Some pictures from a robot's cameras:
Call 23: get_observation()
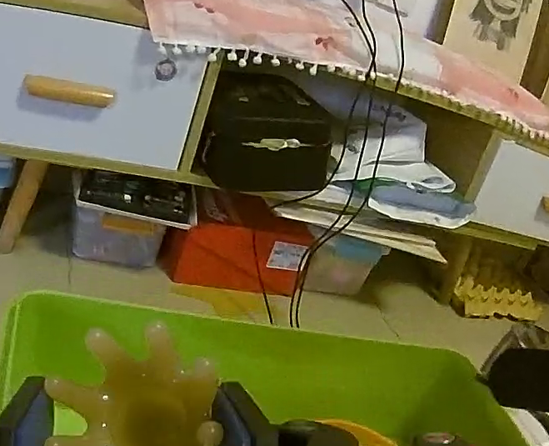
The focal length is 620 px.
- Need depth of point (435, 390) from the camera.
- Point (435, 390) is at a depth of 34.1 centimetres.
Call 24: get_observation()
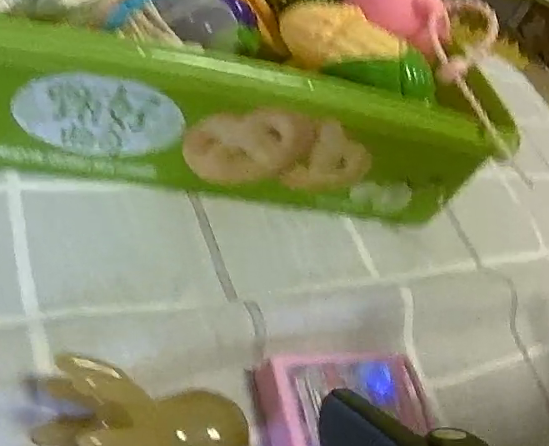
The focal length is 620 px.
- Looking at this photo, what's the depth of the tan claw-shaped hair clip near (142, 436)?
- The camera is separated from the tan claw-shaped hair clip near (142, 436) by 15.0 centimetres.
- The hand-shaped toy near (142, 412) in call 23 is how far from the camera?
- The hand-shaped toy near (142, 412) in call 23 sits 13.6 centimetres from the camera.
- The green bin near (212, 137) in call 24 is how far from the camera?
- The distance from the camera to the green bin near (212, 137) in call 24 is 22.6 centimetres.
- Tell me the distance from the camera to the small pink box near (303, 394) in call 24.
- The small pink box near (303, 394) in call 24 appears at a camera distance of 19.1 centimetres.
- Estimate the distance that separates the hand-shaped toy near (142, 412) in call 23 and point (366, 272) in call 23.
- The distance separating the hand-shaped toy near (142, 412) in call 23 and point (366, 272) in call 23 is roughly 102.3 centimetres.
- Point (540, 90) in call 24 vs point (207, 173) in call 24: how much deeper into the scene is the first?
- The depth of point (540, 90) in call 24 exceeds that of point (207, 173) in call 24 by 116.0 centimetres.
